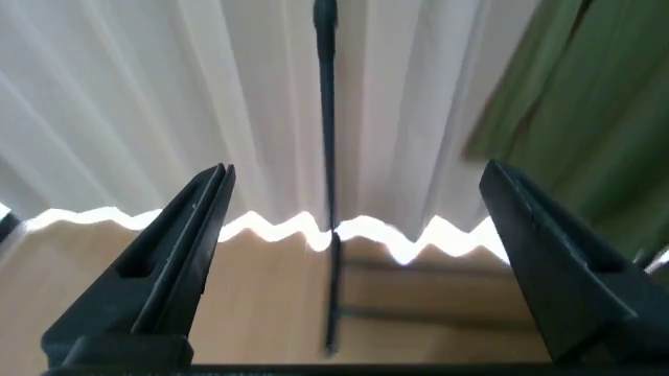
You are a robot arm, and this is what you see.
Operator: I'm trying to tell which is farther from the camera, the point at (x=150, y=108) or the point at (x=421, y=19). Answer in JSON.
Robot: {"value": "point at (x=150, y=108)"}
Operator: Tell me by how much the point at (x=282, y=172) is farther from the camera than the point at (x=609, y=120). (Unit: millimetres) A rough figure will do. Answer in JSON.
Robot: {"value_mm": 431}
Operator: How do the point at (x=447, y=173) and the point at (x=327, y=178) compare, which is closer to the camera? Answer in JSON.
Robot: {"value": "point at (x=327, y=178)"}
